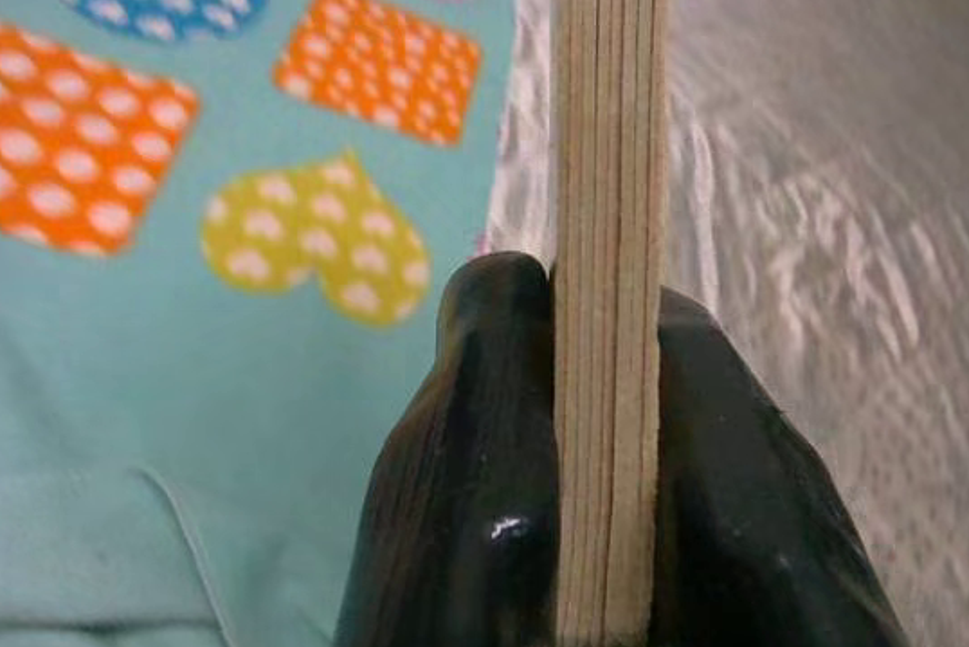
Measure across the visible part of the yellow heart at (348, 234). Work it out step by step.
Physical size: about 12.7 cm
Endpoints: (214, 198), (427, 256)
Size in the image = sqrt((427 - 214)^2 + (256 - 198)^2) = 221 px
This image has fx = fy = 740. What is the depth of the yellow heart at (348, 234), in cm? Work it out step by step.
Distance = focal length * physical size / size in the image = 740 * 12.7 / 221 = 42.5 cm
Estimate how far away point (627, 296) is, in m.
0.066
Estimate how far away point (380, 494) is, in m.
0.062
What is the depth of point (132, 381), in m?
0.337
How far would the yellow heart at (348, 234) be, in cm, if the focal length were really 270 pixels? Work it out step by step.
Distance = focal length * physical size / size in the image = 270 * 12.7 / 221 = 15.5 cm
